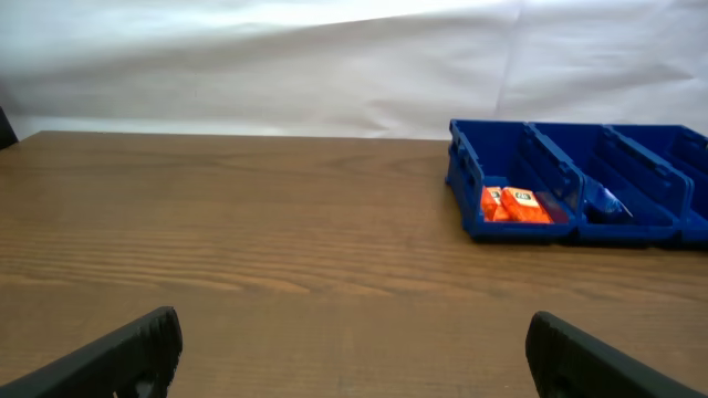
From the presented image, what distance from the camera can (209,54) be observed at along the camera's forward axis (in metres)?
0.547

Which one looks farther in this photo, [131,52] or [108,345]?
[131,52]

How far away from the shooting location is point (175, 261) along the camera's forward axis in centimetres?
34.8

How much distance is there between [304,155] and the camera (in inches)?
21.69

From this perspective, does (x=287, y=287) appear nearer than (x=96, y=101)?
Yes

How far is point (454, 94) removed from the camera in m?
0.559

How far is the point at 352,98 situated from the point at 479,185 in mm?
287

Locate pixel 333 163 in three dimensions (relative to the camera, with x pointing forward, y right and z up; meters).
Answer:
(0.531, -0.019, 0.055)

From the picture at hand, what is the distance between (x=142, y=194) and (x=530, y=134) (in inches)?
19.12

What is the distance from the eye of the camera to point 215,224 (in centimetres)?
39.8

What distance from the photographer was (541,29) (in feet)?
1.654

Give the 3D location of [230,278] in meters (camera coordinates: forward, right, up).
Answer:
(0.331, -0.107, -0.072)

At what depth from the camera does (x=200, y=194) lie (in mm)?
452

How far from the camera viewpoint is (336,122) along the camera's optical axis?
59.3 cm

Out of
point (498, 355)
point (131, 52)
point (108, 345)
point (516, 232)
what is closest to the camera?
point (108, 345)

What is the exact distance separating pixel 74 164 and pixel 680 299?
2.402 feet

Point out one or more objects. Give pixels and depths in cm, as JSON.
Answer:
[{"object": "plain white backdrop", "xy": [278, 66], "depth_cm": 55.2}]

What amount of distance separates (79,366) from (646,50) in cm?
70.6
